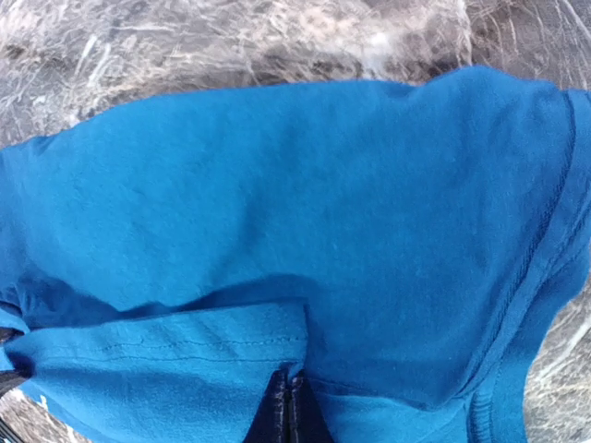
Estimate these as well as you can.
What is the direct line distance between the blue T-shirt at (322, 185) and the spot at (313, 58)? Use centimetres.
4.8 centimetres

Distance of the spot at (313, 58) from the lens? Use centimetres.
10.0 centimetres

Depth to the spot at (516, 265), please. Use centimetres.
7.2 centimetres

If I'm looking through this camera, how far away is the spot at (219, 163)? Use centimetres.
9.1 centimetres

Tell me the distance between the camera and the spot at (381, 237). Use centimetres.
8.8 centimetres

Judging from the image, how far is the spot at (359, 347) from the spot at (478, 380)? Use centimetres.
4.3 centimetres

